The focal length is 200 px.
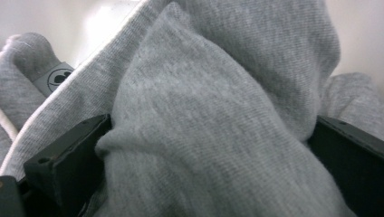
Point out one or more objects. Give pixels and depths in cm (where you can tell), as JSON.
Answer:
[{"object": "round dark logo", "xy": [57, 78]}, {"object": "white bin", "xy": [357, 31], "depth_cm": 15.1}]

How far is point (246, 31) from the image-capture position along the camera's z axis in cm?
6.7

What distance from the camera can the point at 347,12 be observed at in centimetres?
15.6

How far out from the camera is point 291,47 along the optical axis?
0.07 meters

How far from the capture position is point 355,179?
6.4cm

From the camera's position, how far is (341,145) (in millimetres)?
68

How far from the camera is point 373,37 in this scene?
0.489ft

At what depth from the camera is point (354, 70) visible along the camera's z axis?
14.1 centimetres
